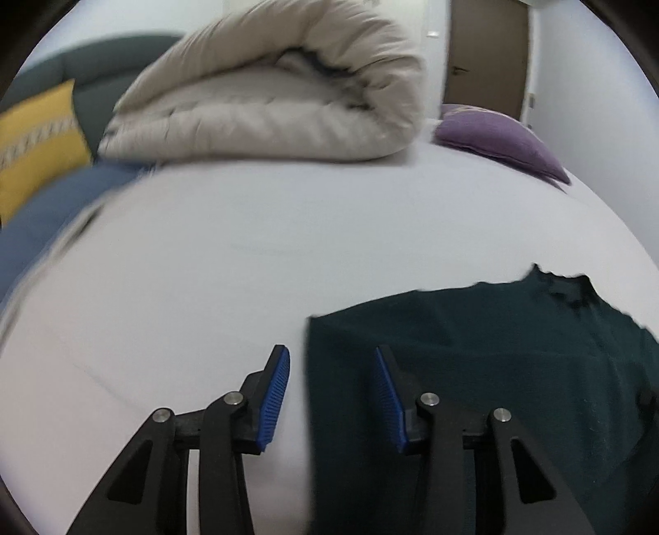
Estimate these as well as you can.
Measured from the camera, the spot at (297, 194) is 32.2 centimeters away.
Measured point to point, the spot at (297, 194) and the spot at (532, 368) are 32.2 centimeters apart.
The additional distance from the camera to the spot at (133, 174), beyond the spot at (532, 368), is 32.4 centimeters.
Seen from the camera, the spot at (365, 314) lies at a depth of 17.4 centimeters.
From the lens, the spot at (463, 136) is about 51.7 centimeters away.
